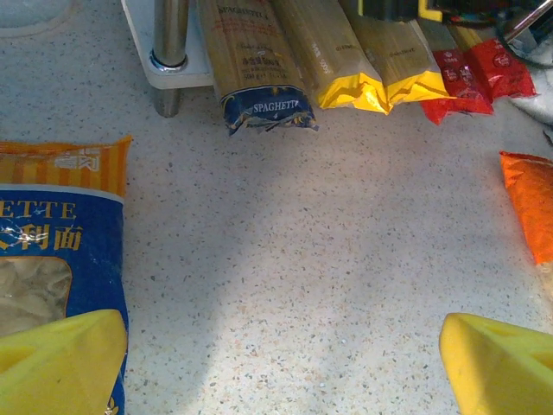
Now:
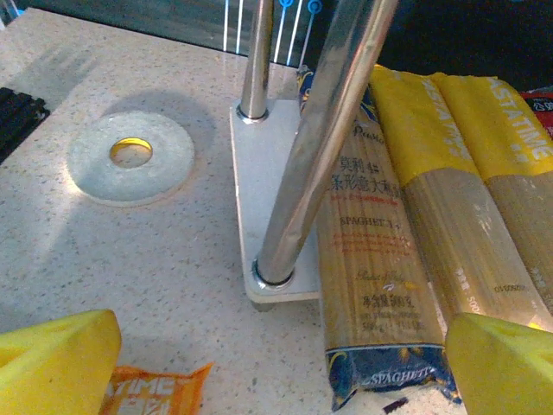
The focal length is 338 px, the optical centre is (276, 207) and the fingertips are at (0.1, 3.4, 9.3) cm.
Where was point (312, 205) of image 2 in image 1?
out of view
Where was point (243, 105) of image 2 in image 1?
out of view
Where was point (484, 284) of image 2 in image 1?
[329, 49]
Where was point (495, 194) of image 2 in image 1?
out of view
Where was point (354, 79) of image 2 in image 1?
out of view
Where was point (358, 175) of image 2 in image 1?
out of view
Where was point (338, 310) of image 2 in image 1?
[224, 68]
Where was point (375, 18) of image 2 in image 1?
out of view
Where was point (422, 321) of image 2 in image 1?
[287, 73]
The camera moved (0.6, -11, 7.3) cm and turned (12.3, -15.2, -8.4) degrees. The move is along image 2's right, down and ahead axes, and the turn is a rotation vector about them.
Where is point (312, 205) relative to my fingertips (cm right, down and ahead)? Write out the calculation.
In image 1: out of view, so can't triangulate
Depth by eye ≈ 16.7 cm
Right of the camera = (x − centre x) × depth / focal length = (312 − 276) × 16.7 / 338 = 1.8 cm
Down from the camera = (y − centre y) × depth / focal length = (205 − 207) × 16.7 / 338 = -0.1 cm
Offset = (right, down, depth) − fingertips = (1.8, -0.1, 16.7) − (0.1, 3.4, 9.3) = (1.7, -3.5, 7.4) cm
Would closing now pinch that exact spot? no
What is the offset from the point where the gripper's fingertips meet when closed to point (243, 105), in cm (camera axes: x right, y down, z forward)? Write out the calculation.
In image 1: out of view, so can't triangulate
Depth by eye ≈ 31.2 cm
Right of the camera = (x − centre x) × depth / focal length = (243 − 276) × 31.2 / 338 = -3.0 cm
Down from the camera = (y − centre y) × depth / focal length = (105 − 207) × 31.2 / 338 = -9.4 cm
Offset = (right, down, depth) − fingertips = (-3.0, -9.4, 31.2) − (0.1, 3.4, 9.3) = (-3.1, -12.8, 21.9) cm
Would closing now pinch that exact spot? no
